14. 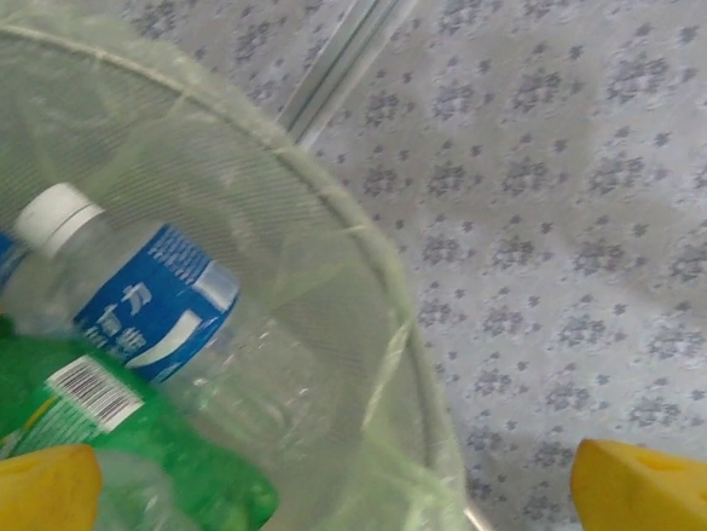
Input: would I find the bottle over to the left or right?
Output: left
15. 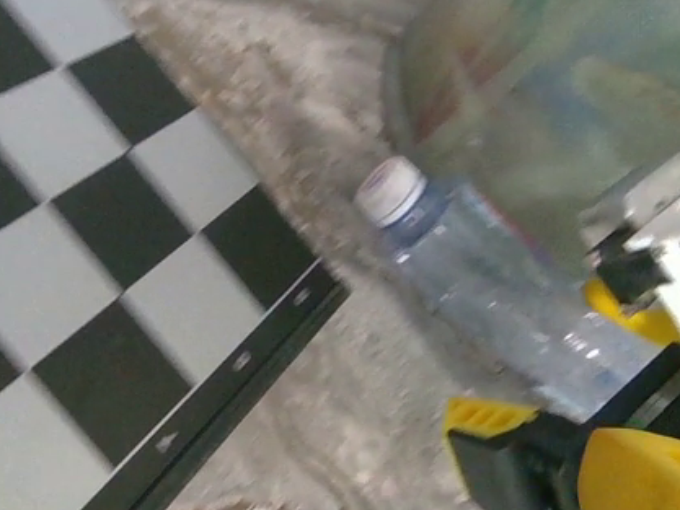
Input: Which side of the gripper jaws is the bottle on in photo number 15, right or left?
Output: right
